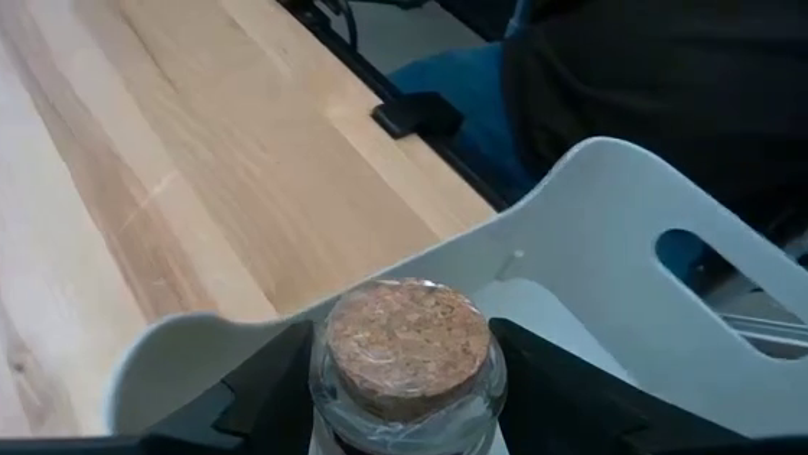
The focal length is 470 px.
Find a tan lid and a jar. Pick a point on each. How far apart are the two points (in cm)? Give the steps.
Tan lid: at (407, 332), depth ≈ 8.4 cm
Jar: at (407, 369), depth ≈ 7.8 cm
Offset across the image ≈ 0.5 cm
Depth offset = 8.4 − 7.8 = 0.6 cm
Total distance = √(offset across the image² + depth offset²) = √(0.5² + 0.6²) = 0.8 cm
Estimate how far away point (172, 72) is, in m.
0.273
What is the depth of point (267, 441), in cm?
6.6
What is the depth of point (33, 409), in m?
0.156
